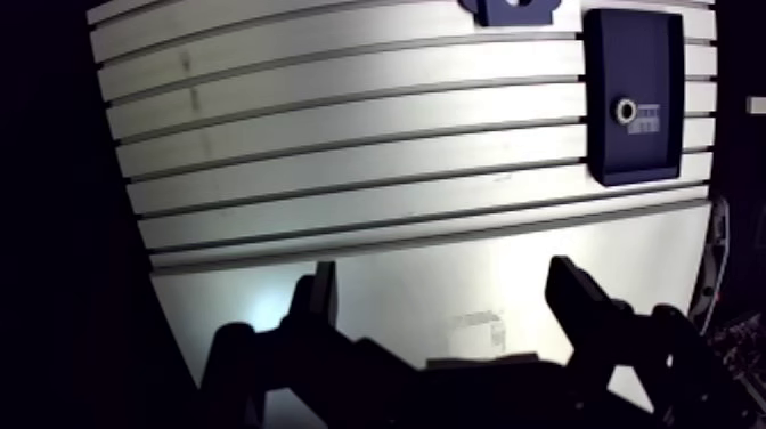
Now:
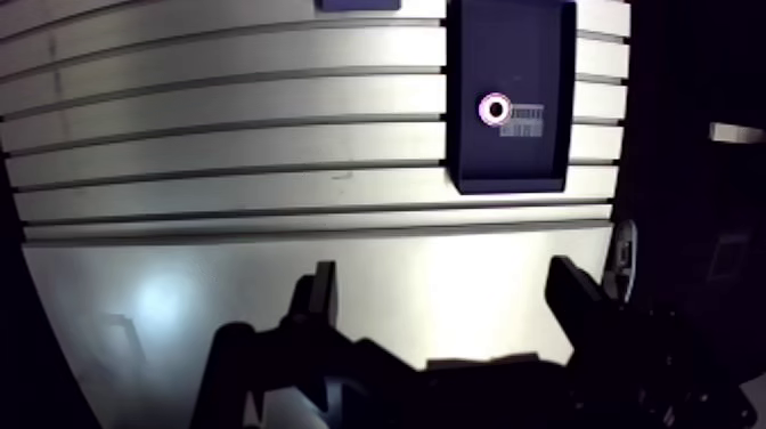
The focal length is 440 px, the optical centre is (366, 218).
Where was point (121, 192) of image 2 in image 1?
[273, 209]
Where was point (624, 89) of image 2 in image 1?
[714, 85]
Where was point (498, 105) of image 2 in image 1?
[628, 107]
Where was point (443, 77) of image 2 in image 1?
[583, 84]
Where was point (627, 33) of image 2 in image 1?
[714, 36]
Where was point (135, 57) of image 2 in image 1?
[286, 72]
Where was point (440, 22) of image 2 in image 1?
[576, 35]
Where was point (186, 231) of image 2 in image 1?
[346, 242]
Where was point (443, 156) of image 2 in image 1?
[585, 154]
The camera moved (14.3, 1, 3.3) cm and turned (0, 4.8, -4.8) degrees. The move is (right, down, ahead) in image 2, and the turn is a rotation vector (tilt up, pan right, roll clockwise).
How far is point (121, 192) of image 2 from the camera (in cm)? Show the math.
Same point in image 1: (273, 209)
Lens distortion: too large to triangulate
Estimated depth ≈ 46.2 cm
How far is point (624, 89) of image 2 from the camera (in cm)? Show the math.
Same point in image 1: (714, 85)
Lens distortion: too large to triangulate
Estimated depth ≈ 43.3 cm
